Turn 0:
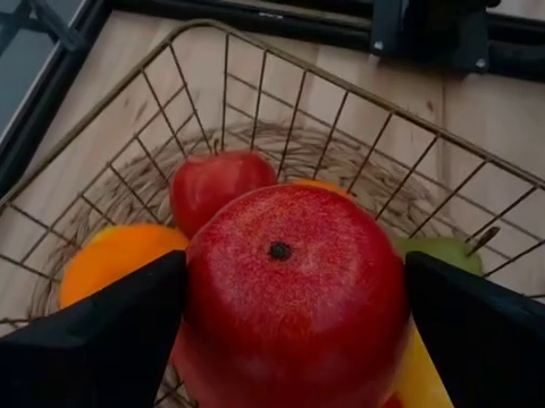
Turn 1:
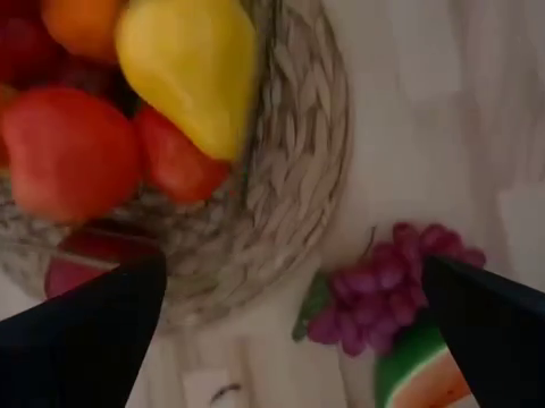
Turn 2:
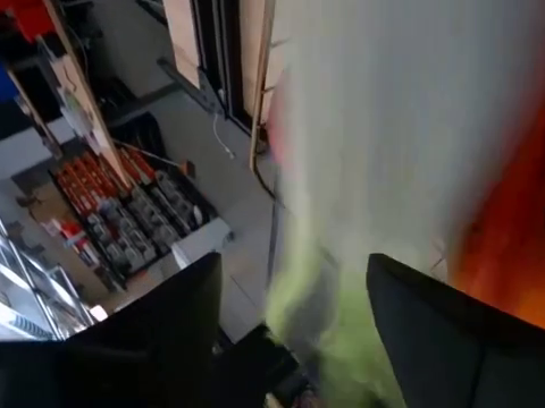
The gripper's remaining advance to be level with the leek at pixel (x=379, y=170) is 2 inches.
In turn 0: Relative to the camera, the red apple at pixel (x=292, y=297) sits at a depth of 3 inches.
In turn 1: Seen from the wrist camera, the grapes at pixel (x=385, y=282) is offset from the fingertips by 3 inches right.
